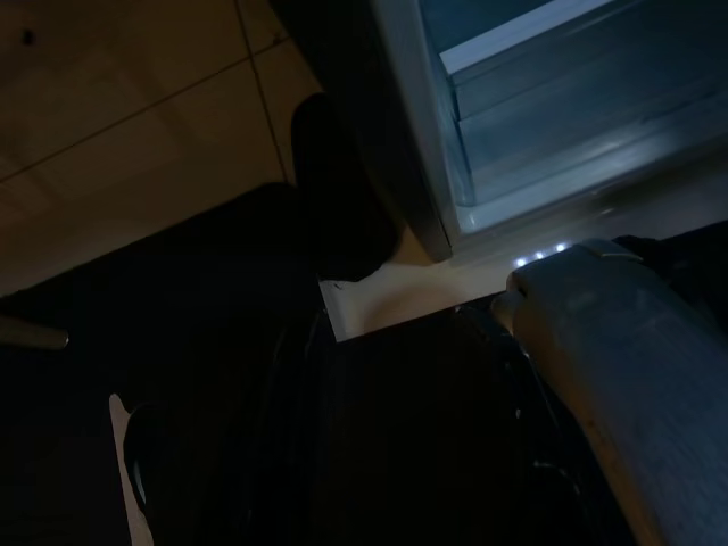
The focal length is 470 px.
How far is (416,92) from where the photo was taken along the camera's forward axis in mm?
171

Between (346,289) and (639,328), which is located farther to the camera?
(346,289)

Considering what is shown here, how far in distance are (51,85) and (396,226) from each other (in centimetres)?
68.2

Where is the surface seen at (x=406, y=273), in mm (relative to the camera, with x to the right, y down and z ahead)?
(44, -1, 532)

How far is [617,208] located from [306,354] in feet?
1.555

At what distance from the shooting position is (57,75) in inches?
30.99

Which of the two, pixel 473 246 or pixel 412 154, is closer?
pixel 412 154

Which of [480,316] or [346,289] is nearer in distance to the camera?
[480,316]

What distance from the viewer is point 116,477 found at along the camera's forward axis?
598 millimetres

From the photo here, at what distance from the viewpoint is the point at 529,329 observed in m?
0.191

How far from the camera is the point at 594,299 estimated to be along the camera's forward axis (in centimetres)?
17.0

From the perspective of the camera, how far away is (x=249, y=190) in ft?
2.003

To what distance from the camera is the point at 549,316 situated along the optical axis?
6.90 inches

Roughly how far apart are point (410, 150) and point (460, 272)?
32.1cm

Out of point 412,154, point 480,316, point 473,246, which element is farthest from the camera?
point 473,246

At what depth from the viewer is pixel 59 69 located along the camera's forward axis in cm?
78.8

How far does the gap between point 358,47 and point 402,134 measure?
6.4 cm

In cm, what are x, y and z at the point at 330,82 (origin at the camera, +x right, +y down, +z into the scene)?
(-1.2, -6.0, 14.4)

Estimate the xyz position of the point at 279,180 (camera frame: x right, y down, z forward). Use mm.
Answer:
(-115, -122, 600)

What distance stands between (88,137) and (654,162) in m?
0.783

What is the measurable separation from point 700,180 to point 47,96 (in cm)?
96.1

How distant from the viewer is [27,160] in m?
0.767

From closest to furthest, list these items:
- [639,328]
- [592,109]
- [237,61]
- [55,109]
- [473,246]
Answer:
[639,328] < [592,109] < [473,246] < [237,61] < [55,109]
